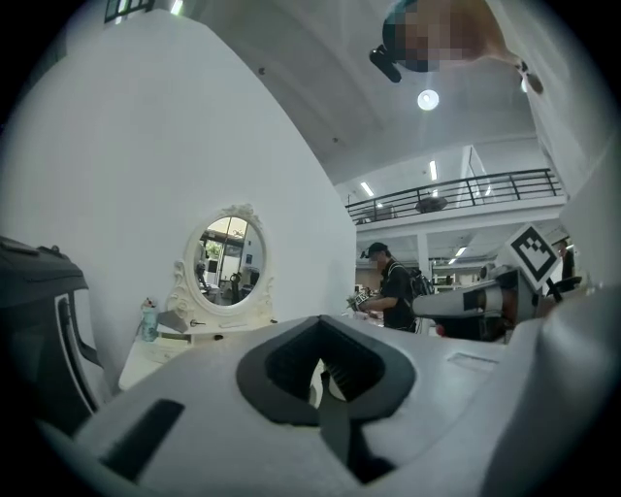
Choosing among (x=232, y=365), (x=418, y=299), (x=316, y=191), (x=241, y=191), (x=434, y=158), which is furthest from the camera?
(x=434, y=158)

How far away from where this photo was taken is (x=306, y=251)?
135.4 centimetres

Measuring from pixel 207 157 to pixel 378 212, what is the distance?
4109mm

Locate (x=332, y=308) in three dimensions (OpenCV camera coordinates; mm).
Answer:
(194, 705, 1598)

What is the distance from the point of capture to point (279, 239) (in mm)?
1133

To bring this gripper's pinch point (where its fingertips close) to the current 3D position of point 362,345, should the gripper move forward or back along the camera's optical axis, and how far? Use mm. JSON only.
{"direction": "back", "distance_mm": 42}

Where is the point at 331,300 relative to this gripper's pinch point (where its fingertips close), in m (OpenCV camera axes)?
(0.173, 0.555, 1.485)

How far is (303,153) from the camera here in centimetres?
146.1

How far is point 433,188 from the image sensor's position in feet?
10.71

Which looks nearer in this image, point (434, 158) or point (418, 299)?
point (418, 299)

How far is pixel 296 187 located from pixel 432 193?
3811 millimetres

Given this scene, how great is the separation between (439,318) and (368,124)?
208.40 inches

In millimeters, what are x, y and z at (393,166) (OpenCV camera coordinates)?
(2630, -2705, 4256)

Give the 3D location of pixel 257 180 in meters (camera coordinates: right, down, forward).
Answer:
(-0.437, -0.506, 1.017)

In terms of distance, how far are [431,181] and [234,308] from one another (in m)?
6.15

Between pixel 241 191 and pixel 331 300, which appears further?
pixel 331 300

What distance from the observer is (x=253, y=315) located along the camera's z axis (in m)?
0.91

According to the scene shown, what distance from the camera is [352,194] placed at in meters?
5.47

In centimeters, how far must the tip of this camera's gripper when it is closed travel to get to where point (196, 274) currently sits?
90.9

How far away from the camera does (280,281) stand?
1.10m

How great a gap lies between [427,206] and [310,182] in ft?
11.05

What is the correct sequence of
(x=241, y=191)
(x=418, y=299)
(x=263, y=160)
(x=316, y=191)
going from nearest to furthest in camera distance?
1. (x=418, y=299)
2. (x=241, y=191)
3. (x=263, y=160)
4. (x=316, y=191)

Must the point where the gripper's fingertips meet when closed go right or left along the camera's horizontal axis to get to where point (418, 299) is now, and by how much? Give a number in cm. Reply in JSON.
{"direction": "right", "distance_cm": 11.9}

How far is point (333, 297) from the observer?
162.7cm

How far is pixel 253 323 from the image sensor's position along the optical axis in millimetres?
839

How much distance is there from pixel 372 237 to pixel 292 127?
323.0cm

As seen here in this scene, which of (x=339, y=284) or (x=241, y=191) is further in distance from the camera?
(x=339, y=284)
